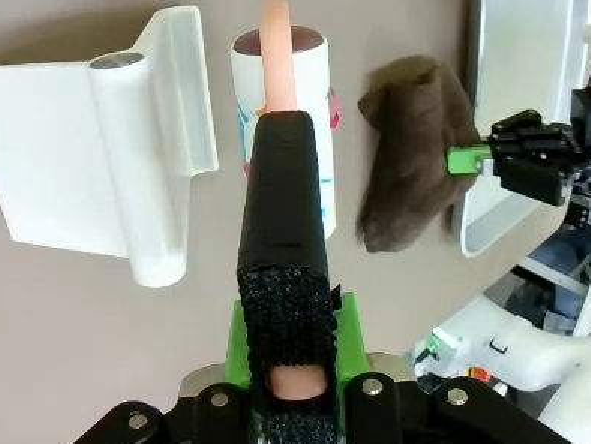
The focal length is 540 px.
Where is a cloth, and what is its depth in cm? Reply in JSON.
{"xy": [417, 107], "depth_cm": 42.2}
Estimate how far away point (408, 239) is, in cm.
47.9
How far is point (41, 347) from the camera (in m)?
0.32
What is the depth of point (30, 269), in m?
0.30
